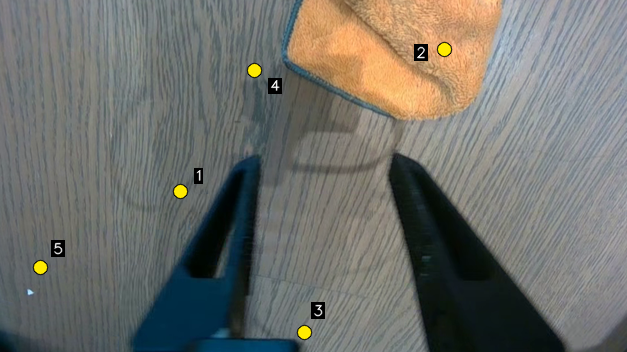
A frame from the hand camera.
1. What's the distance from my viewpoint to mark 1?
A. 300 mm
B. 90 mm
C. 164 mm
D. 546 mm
A.
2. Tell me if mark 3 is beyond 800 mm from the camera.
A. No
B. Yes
A.
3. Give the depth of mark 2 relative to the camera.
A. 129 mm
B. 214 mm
B.
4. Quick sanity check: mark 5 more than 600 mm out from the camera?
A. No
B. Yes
A.
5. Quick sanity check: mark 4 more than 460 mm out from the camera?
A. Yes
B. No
B.
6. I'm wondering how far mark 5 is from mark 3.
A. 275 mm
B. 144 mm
A.
